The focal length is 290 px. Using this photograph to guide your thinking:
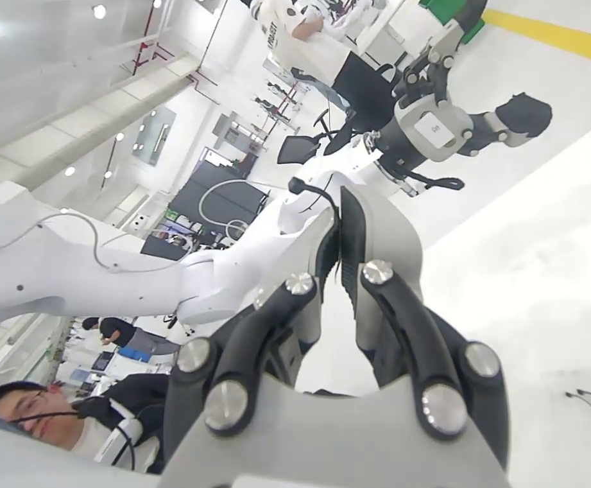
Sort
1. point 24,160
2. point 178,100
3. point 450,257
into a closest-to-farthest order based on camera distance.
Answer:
point 450,257 → point 24,160 → point 178,100

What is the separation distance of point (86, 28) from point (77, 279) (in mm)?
6294

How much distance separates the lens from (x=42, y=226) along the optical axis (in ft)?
1.166

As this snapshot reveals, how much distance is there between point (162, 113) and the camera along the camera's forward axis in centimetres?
583.0

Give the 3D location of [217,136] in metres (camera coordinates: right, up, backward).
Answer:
(-1.624, 2.334, -6.114)

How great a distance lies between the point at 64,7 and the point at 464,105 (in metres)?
5.672

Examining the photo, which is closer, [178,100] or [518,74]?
[518,74]

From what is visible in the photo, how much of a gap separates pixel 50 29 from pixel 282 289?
6.231 m

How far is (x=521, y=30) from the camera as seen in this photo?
1430 millimetres

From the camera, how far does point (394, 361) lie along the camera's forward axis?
7.9 centimetres

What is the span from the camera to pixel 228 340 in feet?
0.272

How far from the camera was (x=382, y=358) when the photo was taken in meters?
0.088

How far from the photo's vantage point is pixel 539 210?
36.5 cm

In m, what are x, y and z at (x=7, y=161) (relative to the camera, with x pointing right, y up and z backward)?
(-3.867, 1.193, -4.420)

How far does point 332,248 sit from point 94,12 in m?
6.595

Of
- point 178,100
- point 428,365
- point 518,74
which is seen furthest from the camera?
point 178,100

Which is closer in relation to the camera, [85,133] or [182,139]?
[85,133]

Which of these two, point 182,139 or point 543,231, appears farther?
point 182,139

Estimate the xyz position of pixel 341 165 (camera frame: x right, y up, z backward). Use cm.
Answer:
(5.1, 8.7, -30.1)

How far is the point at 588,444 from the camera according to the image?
25.7 cm

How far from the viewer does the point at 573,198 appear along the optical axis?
331 millimetres

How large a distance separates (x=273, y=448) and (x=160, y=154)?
268.88 inches

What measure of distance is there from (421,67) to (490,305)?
0.339 m
